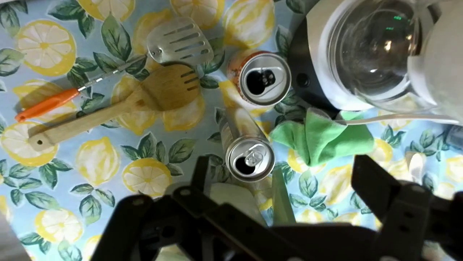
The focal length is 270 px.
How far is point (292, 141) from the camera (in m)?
0.437
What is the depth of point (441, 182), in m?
0.518
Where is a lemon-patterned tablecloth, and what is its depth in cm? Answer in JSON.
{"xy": [195, 141], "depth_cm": 44.3}
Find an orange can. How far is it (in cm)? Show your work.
Location: (260, 77)
Opposite edges: (254, 104), (262, 50)
Apparent size = √((262 − 254)² + (104 − 50)²) = 55 px
Physical size ≈ 5.4 cm
Depth = focal length × physical size ÷ apparent size = 270 × 5.4 ÷ 55 = 26.5 cm
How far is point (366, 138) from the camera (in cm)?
44.0
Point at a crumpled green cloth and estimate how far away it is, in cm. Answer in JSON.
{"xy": [325, 139], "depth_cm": 40.0}
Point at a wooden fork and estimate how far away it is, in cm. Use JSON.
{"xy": [162, 87], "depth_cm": 40.2}
